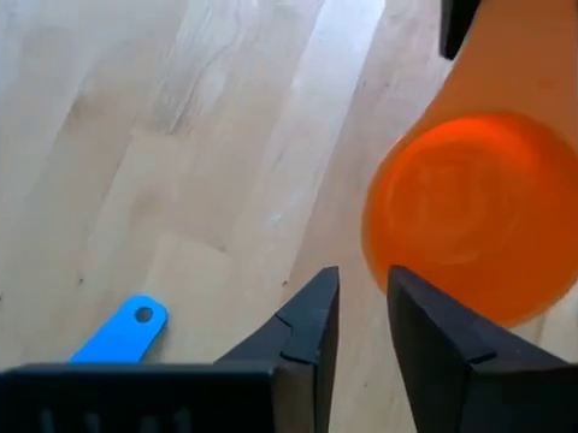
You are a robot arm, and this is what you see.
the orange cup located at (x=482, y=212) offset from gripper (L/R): 40 mm right
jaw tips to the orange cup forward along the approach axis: 28 mm
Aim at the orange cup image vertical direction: Up
